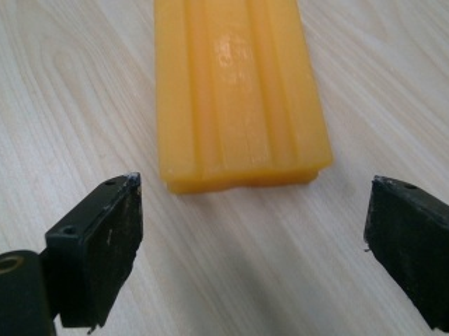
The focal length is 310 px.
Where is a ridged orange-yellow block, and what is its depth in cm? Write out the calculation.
Position in the image: (243, 135)
Endpoints: (157, 97), (315, 89)
Size in pixels = sqrt((315 - 157)^2 + (97 - 89)^2) = 158 px
Real size: about 6.9 cm
Distance from the camera = focal length * real size / size in pixels = 310 * 6.9 / 158 = 13.5 cm
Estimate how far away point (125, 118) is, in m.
0.161
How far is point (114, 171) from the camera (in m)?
0.152
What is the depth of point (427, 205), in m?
0.072
